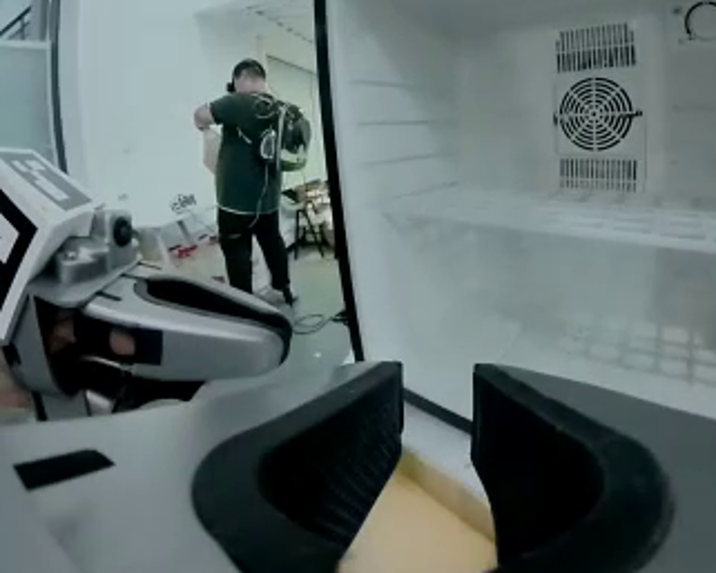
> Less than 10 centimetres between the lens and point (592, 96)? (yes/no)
no
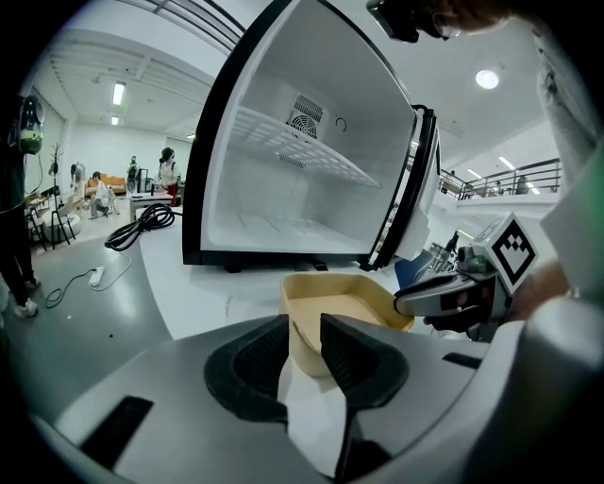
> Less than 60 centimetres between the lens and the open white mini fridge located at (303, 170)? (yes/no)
yes
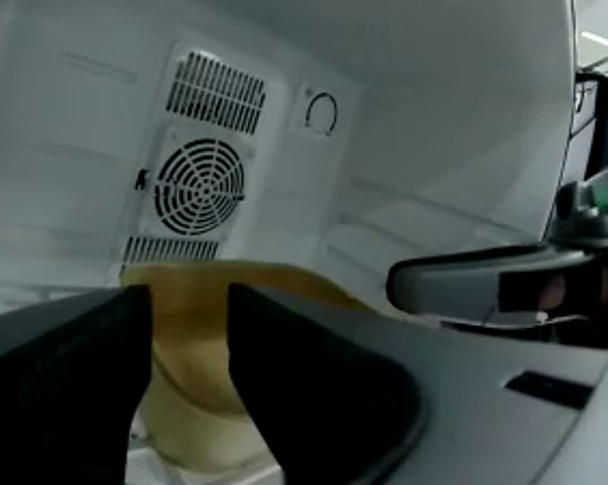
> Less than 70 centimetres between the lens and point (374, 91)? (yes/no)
yes
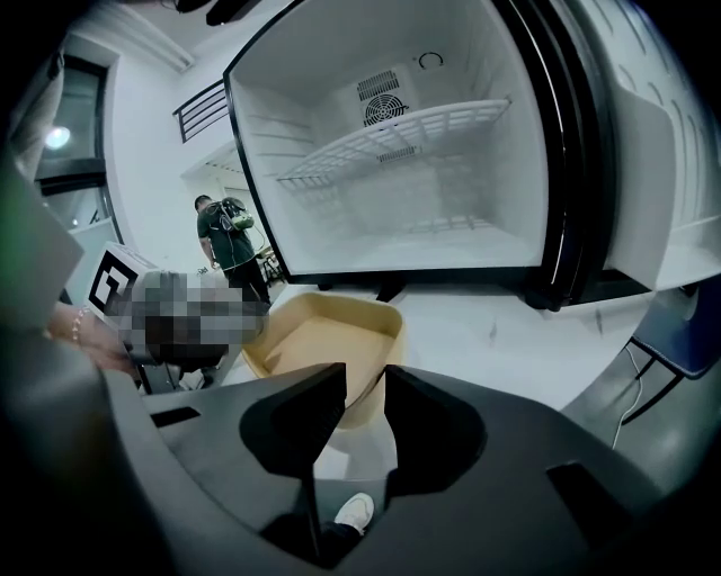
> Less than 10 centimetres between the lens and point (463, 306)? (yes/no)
no
